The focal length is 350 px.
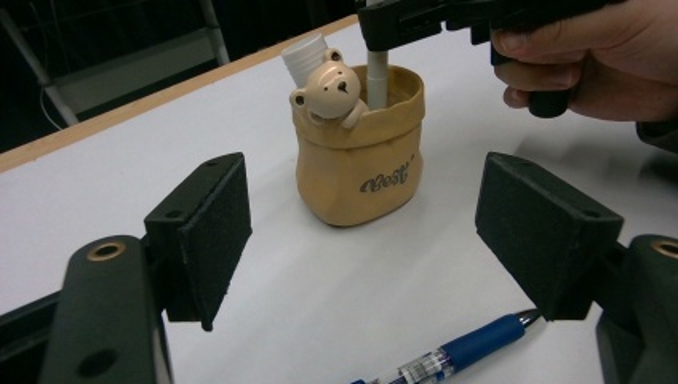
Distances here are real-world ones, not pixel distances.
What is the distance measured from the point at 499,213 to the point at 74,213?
299 millimetres

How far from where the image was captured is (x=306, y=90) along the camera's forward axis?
6.51 inches

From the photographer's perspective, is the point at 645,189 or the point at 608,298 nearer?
the point at 608,298

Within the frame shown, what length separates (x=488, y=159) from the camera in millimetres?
105

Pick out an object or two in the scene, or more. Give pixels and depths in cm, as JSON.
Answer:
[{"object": "tan pouch-shaped holder", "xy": [357, 160], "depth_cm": 19.3}, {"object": "white capped tube", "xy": [306, 56], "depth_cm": 18.0}, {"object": "blue pen", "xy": [446, 356], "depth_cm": 14.8}, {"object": "upright white pen", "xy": [376, 77], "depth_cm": 20.6}]

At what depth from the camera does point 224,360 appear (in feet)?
0.547

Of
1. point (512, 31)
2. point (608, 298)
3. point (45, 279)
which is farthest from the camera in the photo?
point (45, 279)

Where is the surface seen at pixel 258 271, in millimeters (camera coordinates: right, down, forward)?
(-48, 47, 207)

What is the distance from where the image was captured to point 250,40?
92.31 inches

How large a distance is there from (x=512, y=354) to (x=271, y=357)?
0.112 m

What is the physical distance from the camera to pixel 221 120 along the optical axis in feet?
1.183

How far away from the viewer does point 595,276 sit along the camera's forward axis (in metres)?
0.078

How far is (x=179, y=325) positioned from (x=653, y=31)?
28.0cm

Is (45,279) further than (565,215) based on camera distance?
Yes

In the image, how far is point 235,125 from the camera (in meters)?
0.349

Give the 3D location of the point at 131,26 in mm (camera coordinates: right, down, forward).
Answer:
(-1072, -861, 1784)

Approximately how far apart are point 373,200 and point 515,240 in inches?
4.73

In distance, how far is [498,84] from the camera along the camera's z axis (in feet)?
1.187
